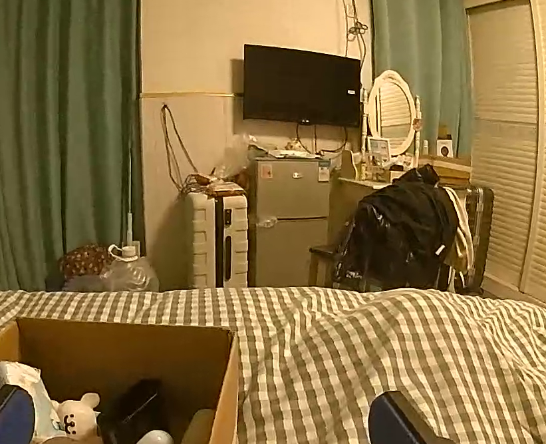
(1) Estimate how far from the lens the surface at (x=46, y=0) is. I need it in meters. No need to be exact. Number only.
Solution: 1.87
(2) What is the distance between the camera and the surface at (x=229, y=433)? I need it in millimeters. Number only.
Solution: 264
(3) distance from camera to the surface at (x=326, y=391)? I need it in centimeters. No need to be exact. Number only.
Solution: 37
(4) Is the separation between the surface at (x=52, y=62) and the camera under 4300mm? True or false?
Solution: True
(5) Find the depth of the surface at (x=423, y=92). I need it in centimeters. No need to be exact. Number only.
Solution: 257
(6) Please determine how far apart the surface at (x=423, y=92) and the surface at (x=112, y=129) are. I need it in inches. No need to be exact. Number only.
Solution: 79
